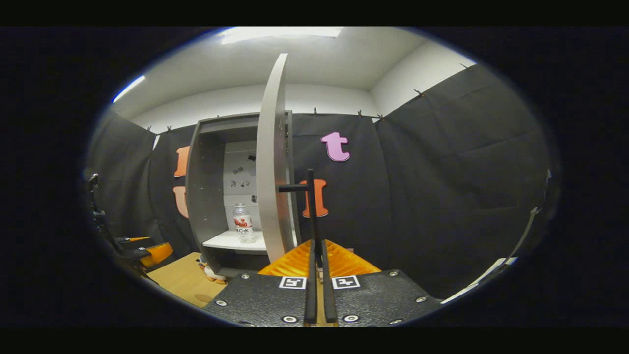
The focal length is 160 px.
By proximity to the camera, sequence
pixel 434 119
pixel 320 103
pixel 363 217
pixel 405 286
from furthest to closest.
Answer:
1. pixel 320 103
2. pixel 363 217
3. pixel 434 119
4. pixel 405 286

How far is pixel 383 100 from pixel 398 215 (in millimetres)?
1927

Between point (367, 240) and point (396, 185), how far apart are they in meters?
0.546

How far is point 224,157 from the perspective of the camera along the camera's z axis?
81.3 cm

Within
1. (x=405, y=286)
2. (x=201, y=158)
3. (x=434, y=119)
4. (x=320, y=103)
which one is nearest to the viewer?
(x=405, y=286)

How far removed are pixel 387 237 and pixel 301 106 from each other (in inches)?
80.38

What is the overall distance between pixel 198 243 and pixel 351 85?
2856 millimetres

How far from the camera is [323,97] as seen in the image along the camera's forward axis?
6.680 feet

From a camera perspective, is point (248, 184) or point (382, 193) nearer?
point (248, 184)

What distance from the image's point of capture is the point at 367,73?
175.9 cm

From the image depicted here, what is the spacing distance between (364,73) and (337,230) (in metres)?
2.439

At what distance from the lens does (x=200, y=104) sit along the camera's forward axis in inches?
56.17

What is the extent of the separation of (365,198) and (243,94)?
1.991 m

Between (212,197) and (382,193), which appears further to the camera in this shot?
(382,193)

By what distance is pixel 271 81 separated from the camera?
146 millimetres

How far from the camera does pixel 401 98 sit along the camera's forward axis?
156.9 cm

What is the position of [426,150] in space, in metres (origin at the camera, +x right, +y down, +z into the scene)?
(0.758, -0.234, 0.857)

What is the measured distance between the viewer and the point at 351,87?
2158 mm

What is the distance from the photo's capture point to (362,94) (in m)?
2.180

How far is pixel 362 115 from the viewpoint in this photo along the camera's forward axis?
4.150ft

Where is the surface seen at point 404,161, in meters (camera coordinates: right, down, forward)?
(0.671, -0.166, 1.041)

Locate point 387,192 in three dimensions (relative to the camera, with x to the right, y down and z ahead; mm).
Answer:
(583, 111, 1169)

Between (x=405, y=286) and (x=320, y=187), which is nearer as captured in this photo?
(x=405, y=286)
